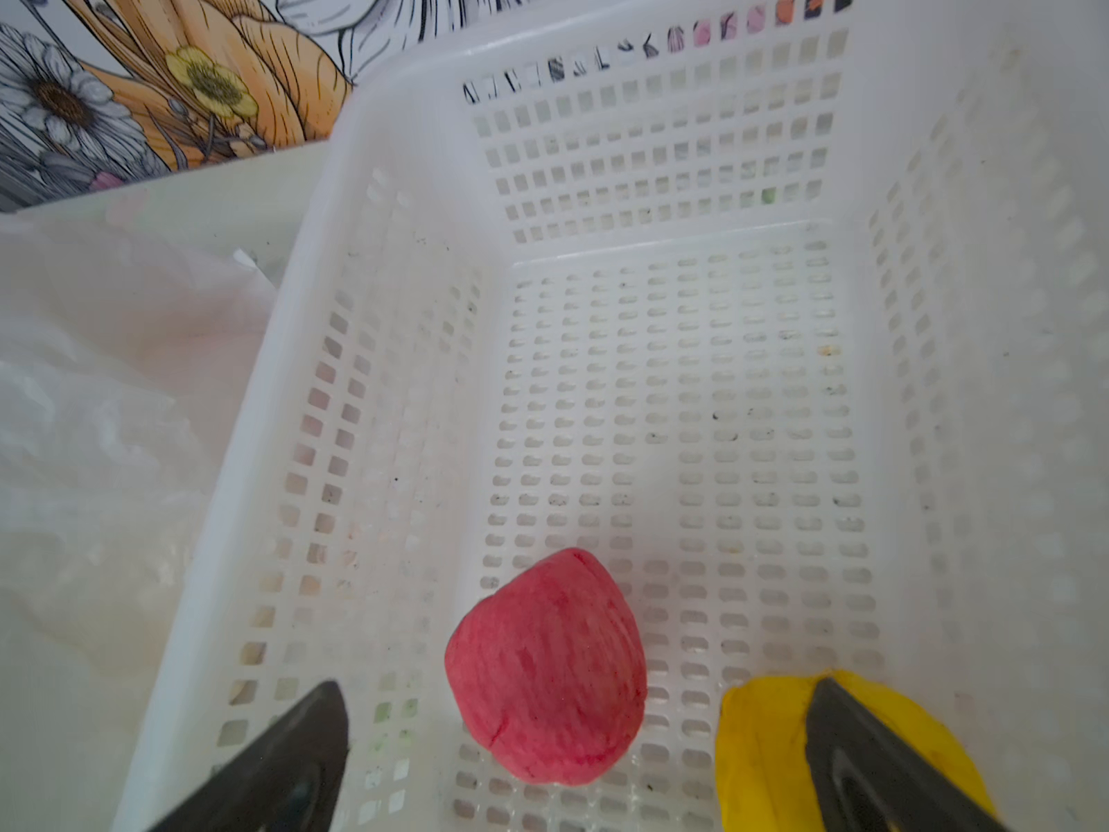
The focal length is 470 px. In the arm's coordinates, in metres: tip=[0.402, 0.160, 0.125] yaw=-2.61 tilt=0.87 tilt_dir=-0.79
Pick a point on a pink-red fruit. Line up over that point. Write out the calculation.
Pink-red fruit: at (548, 670)
Going straight down, the gripper lands at: (618, 683)
Error right in the picture ≈ -0.020 m
Error up in the picture ≈ 0.004 m
Picture right, in the arm's axes = (cos(yaw), sin(yaw)) = (cos(-2.61), sin(-2.61)) = (-0.862, -0.507)
Picture up, in the arm's axes = (-sin(yaw), cos(yaw)) = (0.507, -0.862)
Move = error right · picture right + error up · picture up = -0.020 · (-0.862, -0.507) + 0.004 · (0.507, -0.862) = (0.019, 0.007) m
Goal = tip + move = (0.402, 0.160) + (0.019, 0.007) = (0.421, 0.167) m
Distance to move = √(0.019² + 0.007²) = 0.02025 m
Lined up before moving (within 0.02 m)? 0.02025 ≥ 0.02, so no
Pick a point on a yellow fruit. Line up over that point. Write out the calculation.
Yellow fruit: at (765, 749)
Going straight down, the gripper lands at: (618, 683)
Error right in the picture ≈ 0.041 m
Error up in the picture ≈ -0.016 m
Picture right, in the arm's axes = (cos(yaw), sin(yaw)) = (cos(-2.61), sin(-2.61)) = (-0.862, -0.507)
Picture up, in the arm's axes = (-sin(yaw), cos(yaw)) = (0.507, -0.862)
Move = error right · picture right + error up · picture up = 0.041 · (-0.862, -0.507) + (-0.016) · (0.507, -0.862) = (-0.043, -0.007) m
Goal = tip + move = (0.402, 0.160) + (-0.043, -0.007) = (0.359, 0.153) m
Distance to move = √((-0.043)² + (-0.007)²) = 0.044 m
Lined up before moving (within 0.02 m)? 0.044 ≥ 0.02, so no
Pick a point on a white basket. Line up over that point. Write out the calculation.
White basket: at (571, 44)
Going straight down, the gripper lands at: (618, 683)
Error right in the picture ≈ -0.004 m
Error up in the picture ≈ 0.228 m
Picture right, in the arm's axes = (cos(yaw), sin(yaw)) = (cos(-2.61), sin(-2.61)) = (-0.862, -0.507)
Picture up, in the arm's axes = (-sin(yaw), cos(yaw)) = (0.507, -0.862)
Move = error right · picture right + error up · picture up = -0.004 · (-0.862, -0.507) + 0.228 · (0.507, -0.862) = (0.119, -0.195) m
Goal = tip + move = (0.402, 0.160) + (0.119, -0.195) = (0.521, -0.035) m
Distance to move = √(0.119² + (-0.195)²) = 0.228 m
Lined up before moving (within 0.02 m)? 0.228 ≥ 0.02, so no
